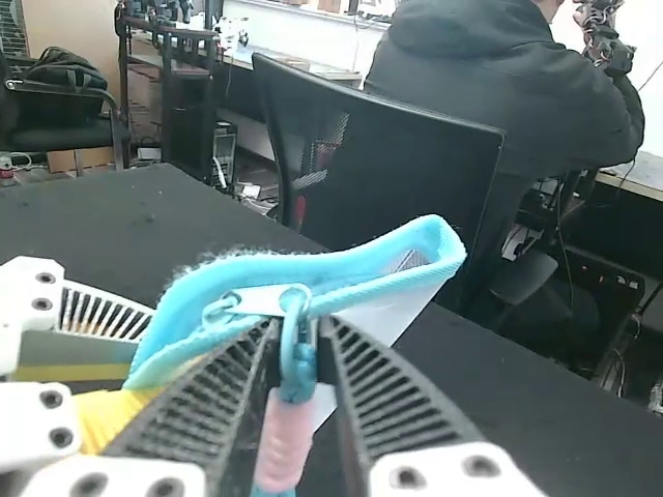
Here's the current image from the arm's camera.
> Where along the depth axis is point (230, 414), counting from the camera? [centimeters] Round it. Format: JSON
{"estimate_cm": 9}
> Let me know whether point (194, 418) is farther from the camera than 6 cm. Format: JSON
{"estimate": true}
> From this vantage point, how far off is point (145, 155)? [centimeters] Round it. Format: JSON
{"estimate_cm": 198}
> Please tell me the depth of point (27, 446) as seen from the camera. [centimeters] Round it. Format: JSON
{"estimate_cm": 10}
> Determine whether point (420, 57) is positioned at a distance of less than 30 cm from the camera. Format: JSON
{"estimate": false}
